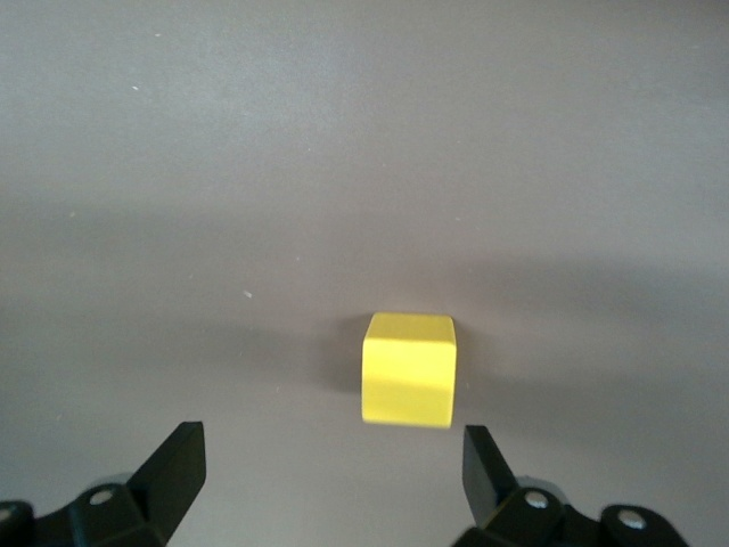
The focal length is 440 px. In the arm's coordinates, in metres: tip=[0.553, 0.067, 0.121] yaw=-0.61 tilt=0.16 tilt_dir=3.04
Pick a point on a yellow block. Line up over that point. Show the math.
Yellow block: at (408, 348)
Where the gripper would land: (365, 360)
Gap right in the image: about 0.023 m
Gap up in the image: about 0.007 m
Image right, in the arm's axes = (cos(yaw), sin(yaw)) = (cos(-0.61), sin(-0.61)) = (0.820, -0.573)
Image up, in the arm's axes = (-sin(yaw), cos(yaw)) = (0.573, 0.820)
Move = gap right * image right + gap up * image up = 0.023 * (0.820, -0.573) + 0.007 * (0.573, 0.820) = (0.023, -0.007) m
Goal = tip + move = (0.553, 0.067) + (0.023, -0.007) = (0.576, 0.060) m
Distance to move = sqrt(0.023^2 + (-0.007)^2) = 0.024 m
Lined up to begin with (within 0.02 m)? 0.024 >= 0.02, so no
